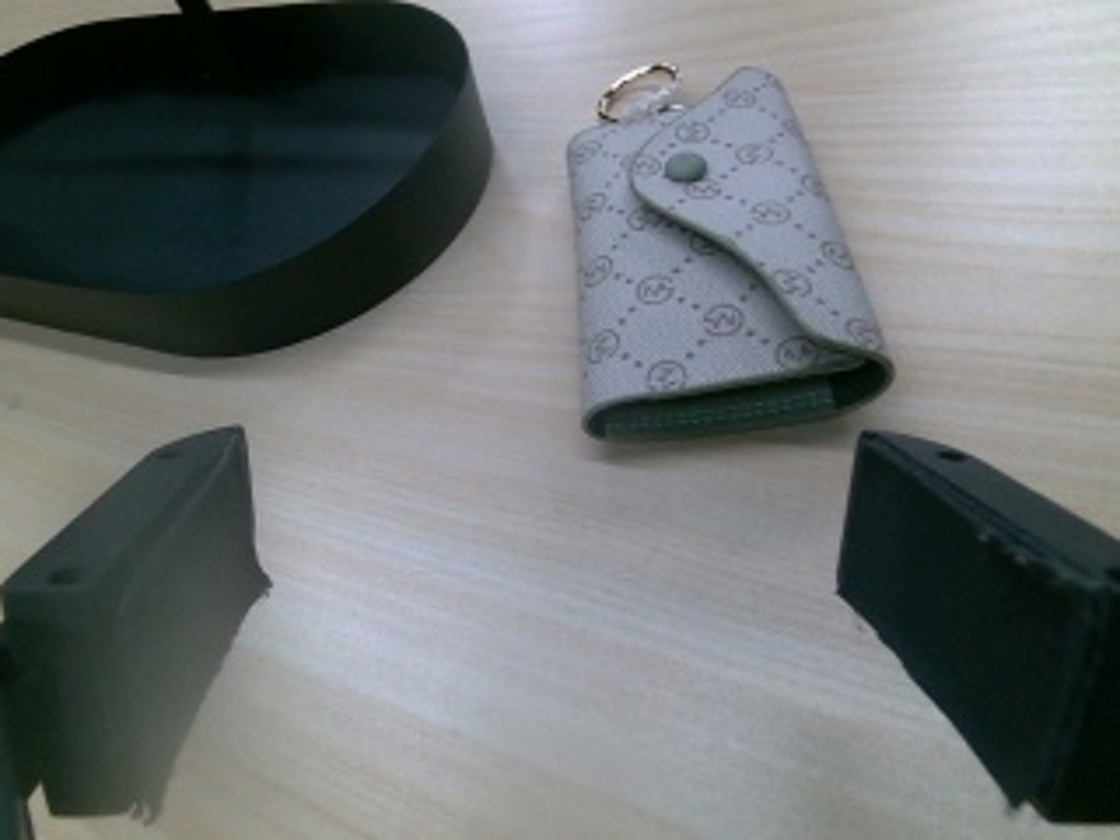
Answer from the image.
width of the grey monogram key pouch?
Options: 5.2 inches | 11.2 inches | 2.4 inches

2.4 inches

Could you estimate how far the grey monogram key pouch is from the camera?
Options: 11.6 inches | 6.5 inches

6.5 inches

